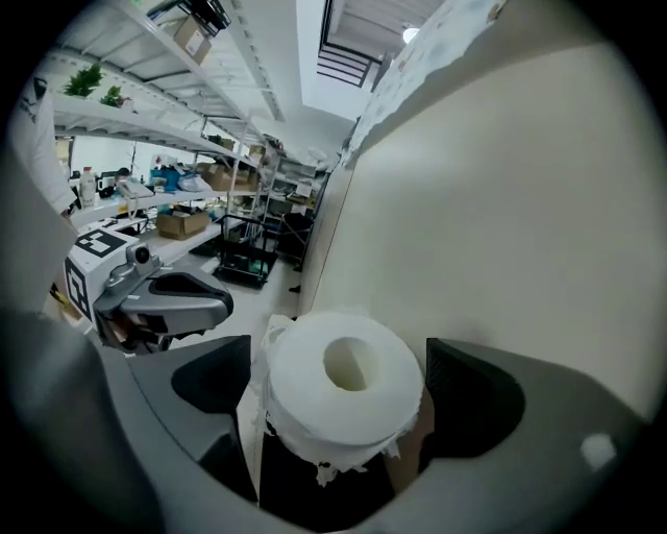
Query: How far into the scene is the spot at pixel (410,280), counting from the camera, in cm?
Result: 13.8 centimetres
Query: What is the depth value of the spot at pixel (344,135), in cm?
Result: 234.6 centimetres
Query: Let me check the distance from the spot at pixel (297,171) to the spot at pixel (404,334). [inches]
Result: 143.3 inches
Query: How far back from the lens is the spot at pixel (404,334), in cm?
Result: 12.4 centimetres
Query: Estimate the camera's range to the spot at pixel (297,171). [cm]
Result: 306.1 centimetres
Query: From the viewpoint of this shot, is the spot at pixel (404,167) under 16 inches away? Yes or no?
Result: yes
